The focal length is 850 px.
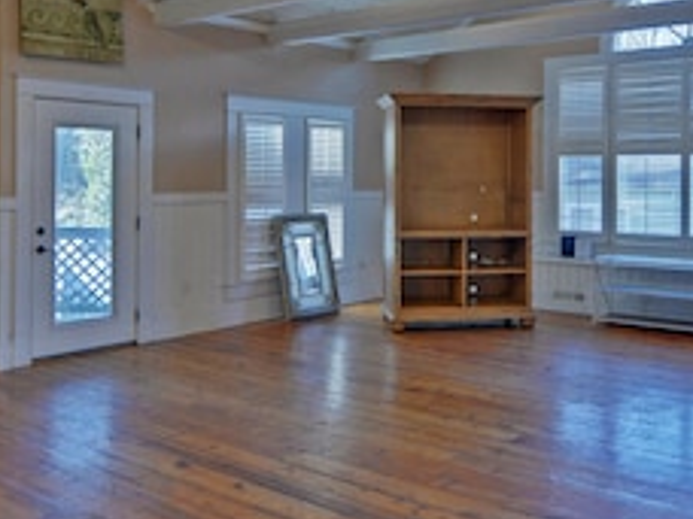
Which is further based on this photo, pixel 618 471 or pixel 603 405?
pixel 603 405

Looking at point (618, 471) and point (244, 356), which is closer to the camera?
point (618, 471)

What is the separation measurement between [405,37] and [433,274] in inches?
103

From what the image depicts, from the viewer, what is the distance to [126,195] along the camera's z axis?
7158 mm

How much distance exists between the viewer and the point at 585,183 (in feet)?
29.4

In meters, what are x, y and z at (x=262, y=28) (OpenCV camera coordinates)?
(-0.80, -2.26, 8.03)

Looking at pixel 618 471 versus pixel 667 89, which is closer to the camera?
pixel 618 471

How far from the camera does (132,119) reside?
7134 millimetres

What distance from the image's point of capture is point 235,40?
26.0 feet

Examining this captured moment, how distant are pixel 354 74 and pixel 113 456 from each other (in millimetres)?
5790

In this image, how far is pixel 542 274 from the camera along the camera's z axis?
919cm

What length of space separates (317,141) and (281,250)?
4.26 feet

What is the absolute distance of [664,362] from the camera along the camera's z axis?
664 centimetres

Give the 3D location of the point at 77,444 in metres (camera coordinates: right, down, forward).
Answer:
(-1.41, 0.94, 4.78)

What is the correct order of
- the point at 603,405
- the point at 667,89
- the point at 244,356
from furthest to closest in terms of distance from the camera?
1. the point at 667,89
2. the point at 244,356
3. the point at 603,405

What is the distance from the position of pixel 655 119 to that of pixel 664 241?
1218 mm

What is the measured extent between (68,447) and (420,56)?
235 inches

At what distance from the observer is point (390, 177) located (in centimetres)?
799

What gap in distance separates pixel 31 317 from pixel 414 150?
12.4 ft

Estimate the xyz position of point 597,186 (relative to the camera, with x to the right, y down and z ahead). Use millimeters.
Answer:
(2659, -806, 8888)

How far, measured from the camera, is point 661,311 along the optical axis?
821cm

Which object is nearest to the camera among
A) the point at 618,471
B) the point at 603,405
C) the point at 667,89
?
the point at 618,471

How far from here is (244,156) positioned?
8.12m
